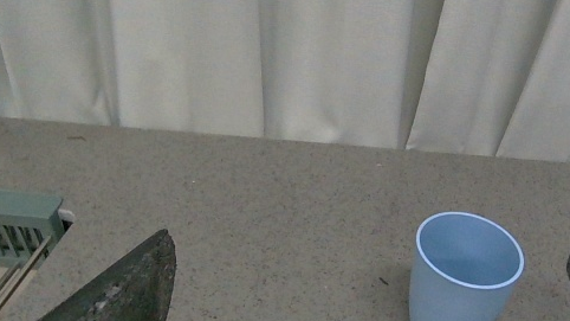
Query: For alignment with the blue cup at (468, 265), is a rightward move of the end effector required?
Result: Yes.
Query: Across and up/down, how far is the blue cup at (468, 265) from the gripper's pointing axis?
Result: Move the gripper 11.2 centimetres to the right and 21.0 centimetres down.
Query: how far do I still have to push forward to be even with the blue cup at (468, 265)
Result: 22.3 centimetres in the pointing direction.
